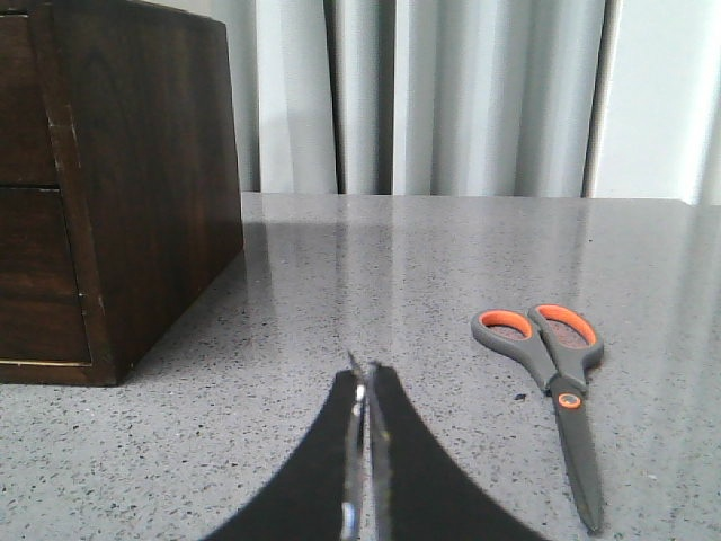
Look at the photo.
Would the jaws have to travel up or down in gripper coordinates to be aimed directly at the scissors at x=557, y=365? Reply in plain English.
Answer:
For pointing at the scissors at x=557, y=365, the required vertical shift in the tool frame is down.
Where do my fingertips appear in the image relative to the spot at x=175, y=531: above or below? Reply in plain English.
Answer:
The fingertips appear above the spot at x=175, y=531 in the image.
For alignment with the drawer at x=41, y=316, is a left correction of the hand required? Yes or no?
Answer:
yes
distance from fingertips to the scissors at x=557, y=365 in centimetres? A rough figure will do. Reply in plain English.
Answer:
The gap from the gripper tips to the scissors at x=557, y=365 is around 23 cm.
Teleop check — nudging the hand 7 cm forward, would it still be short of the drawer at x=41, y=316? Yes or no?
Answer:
yes
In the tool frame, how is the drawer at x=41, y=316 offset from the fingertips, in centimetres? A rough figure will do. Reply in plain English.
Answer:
Using the gripper's own axes, the move from the fingertips to the drawer at x=41, y=316 is 17 cm left, 6 cm down and 17 cm forward.
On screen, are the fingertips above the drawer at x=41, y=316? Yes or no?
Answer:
No.
